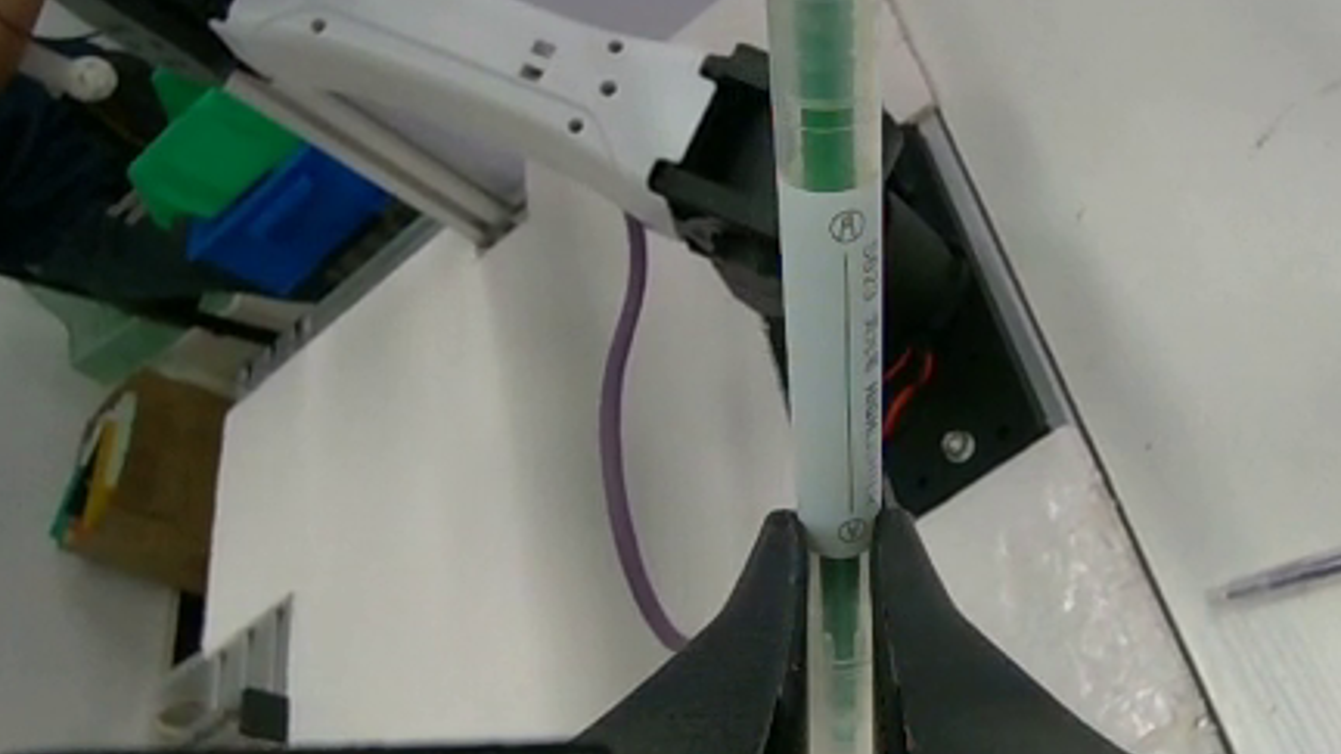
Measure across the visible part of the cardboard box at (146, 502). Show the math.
True size: about 35.1 cm
Endpoints: (127, 570), (180, 385)
Size in the image = sqrt((180 - 127)^2 + (570 - 385)^2) = 192 px
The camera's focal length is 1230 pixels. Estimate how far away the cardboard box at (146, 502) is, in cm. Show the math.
Distance from the camera = focal length * true size / size in the image = 1230 * 35.1 / 192 = 224.9 cm
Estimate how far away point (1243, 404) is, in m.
0.443
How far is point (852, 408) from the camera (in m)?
0.131
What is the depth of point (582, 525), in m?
0.623
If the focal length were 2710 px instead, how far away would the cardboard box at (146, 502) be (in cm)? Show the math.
Distance from the camera = focal length * true size / size in the image = 2710 * 35.1 / 192 = 495.4 cm
